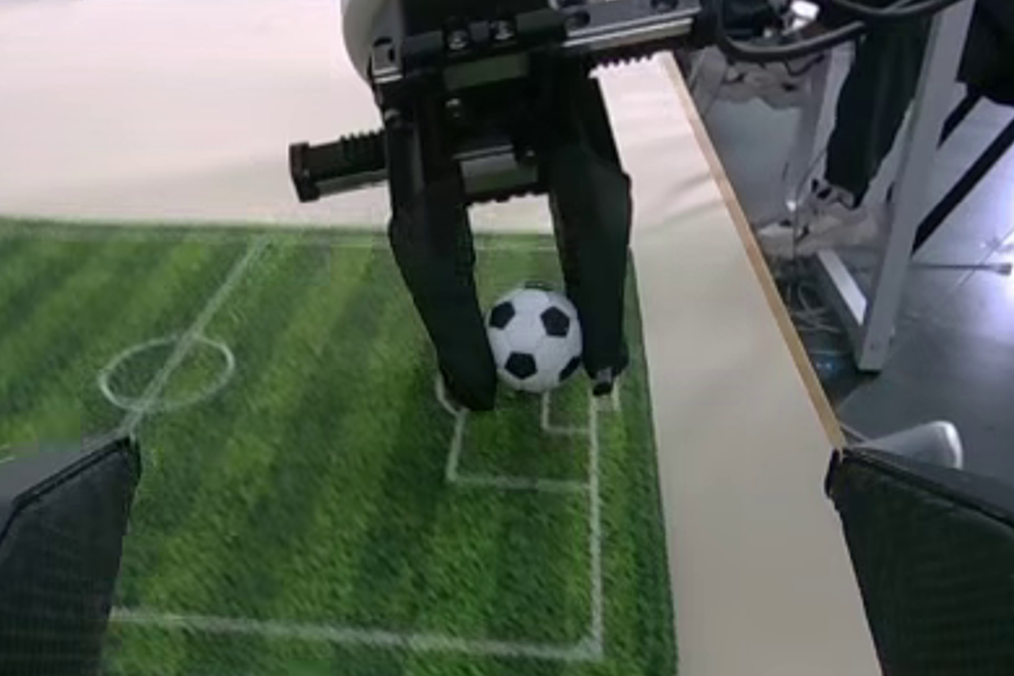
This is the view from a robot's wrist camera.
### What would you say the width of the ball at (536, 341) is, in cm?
Side to side, the width of the ball at (536, 341) is about 2.0 centimeters.

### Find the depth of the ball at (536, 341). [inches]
Looking through the camera, the ball at (536, 341) is about 9.0 inches away.

